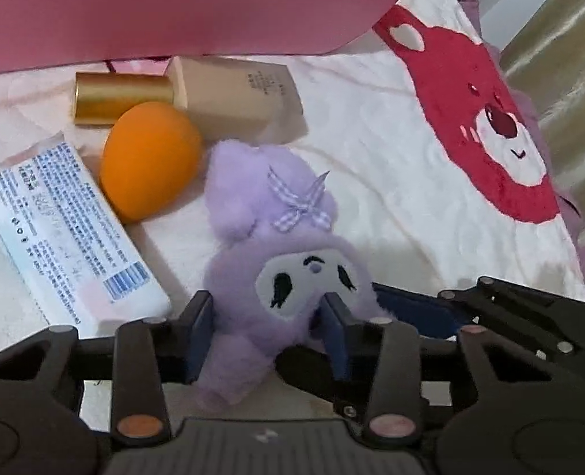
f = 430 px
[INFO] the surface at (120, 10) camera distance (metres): 0.158
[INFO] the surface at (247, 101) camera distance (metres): 0.192
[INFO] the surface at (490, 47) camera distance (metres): 0.416
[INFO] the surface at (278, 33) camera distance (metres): 0.225
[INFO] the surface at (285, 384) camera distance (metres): 0.173
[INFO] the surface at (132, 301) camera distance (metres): 0.139
